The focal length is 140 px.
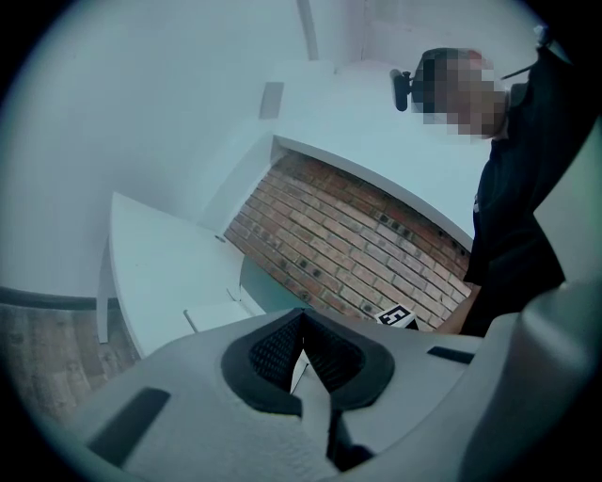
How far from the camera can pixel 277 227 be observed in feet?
2.434

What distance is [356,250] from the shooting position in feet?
2.092

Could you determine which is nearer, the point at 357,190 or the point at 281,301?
the point at 281,301

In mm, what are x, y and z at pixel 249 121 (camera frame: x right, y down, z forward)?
(-283, -652, 647)

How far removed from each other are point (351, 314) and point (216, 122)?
1.107m

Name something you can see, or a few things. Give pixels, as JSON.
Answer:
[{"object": "notebook", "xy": [268, 293]}]

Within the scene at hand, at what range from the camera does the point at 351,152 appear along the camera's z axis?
23.30 inches

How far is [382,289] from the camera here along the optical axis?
0.575 meters

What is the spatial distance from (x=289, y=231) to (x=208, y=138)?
2.008ft

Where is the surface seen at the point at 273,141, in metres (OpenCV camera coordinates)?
(-0.159, -0.571, 0.746)

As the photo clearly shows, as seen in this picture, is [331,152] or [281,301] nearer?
[281,301]

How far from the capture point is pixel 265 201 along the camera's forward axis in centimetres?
79.1

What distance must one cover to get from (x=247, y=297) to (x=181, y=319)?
212mm

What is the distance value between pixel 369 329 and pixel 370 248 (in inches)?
24.86

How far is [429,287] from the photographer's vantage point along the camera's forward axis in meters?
0.525

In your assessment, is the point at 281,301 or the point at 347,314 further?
the point at 347,314

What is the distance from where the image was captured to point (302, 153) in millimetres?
820

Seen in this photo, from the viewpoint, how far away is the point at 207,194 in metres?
0.623
